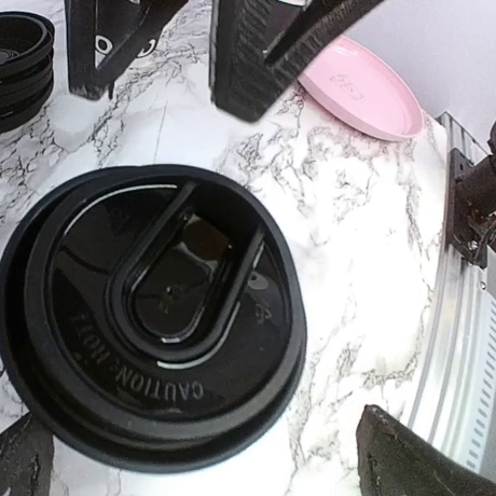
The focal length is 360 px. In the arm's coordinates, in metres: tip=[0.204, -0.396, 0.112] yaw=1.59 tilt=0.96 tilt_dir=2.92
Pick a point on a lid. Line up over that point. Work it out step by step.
Lid: pixel (154, 350)
Spot straight below the gripper: (204, 433)
Offset right in the image ≈ -0.019 m
Offset up in the image ≈ 0.019 m
Image right, in the arm's axes = (cos(yaw), sin(yaw)) = (cos(1.59), sin(1.59)) = (-0.019, 1.000)
Image up, in the arm's axes = (-sin(yaw), cos(yaw)) = (-1.000, -0.019)
Move = offset right · image right + offset up · image up = -0.019 · (-0.019, 1.000) + 0.019 · (-1.000, -0.019) = (-0.019, -0.019) m
Goal = tip + move = (0.204, -0.396) + (-0.019, -0.019) = (0.185, -0.415) m
Length of the move = √((-0.019)² + (-0.019)²) = 0.027 m
Lined up already (within 0.02 m)? 0.027 ≥ 0.02, so no
